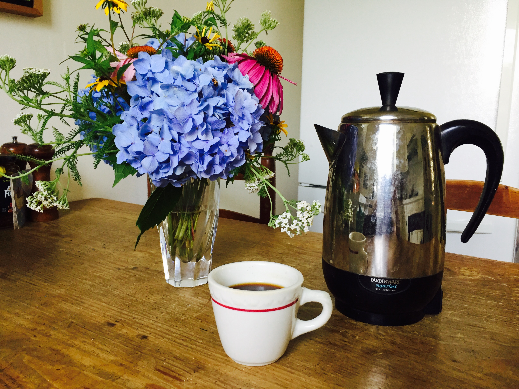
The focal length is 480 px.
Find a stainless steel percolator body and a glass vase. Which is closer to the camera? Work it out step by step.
Stainless steel percolator body: at (386, 195), depth ~ 52.2 cm
Glass vase: at (191, 234), depth ~ 64.0 cm
Comparison: 52.2 < 64.0
Closer to the camera: stainless steel percolator body
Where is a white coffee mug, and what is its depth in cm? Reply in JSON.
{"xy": [261, 309], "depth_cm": 45.0}
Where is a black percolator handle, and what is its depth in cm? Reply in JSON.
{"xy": [492, 154], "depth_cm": 54.3}
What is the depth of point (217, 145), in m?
0.519
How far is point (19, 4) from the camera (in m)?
1.042
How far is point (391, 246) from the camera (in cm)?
52.1
